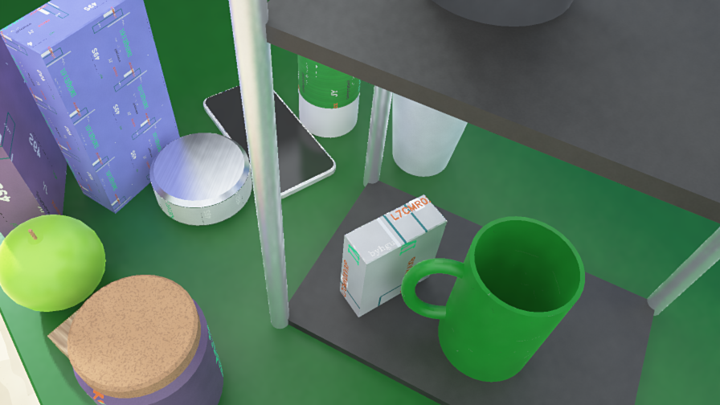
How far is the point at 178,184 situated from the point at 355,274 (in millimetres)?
179

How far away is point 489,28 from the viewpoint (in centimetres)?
23.6

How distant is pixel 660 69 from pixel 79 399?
0.414m

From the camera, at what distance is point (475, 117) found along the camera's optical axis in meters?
0.211

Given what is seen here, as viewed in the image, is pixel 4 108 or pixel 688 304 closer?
pixel 4 108

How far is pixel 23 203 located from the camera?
1.446 feet

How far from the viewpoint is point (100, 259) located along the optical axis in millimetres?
431

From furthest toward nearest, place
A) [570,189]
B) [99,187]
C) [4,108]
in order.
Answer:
[570,189] → [99,187] → [4,108]

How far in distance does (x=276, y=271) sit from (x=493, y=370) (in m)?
0.171

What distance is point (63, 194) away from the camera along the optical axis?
50.9cm

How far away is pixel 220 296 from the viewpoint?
1.515 feet

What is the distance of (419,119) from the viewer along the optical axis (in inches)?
18.97

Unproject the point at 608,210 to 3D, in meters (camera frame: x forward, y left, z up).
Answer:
(0.543, -0.236, -0.007)

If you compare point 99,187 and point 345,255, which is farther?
point 99,187

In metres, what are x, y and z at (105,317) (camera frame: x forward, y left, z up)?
(0.334, 0.149, -0.067)

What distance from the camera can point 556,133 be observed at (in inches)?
7.94

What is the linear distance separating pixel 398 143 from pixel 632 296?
240mm

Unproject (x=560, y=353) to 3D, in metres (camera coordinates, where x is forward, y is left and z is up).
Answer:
(0.444, -0.156, -0.117)

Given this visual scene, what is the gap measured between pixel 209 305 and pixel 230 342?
1.45 inches

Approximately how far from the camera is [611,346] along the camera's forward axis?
17.71 inches

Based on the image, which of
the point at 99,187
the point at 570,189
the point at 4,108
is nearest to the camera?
the point at 4,108

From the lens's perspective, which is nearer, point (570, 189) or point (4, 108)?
point (4, 108)

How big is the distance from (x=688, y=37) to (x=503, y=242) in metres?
0.190
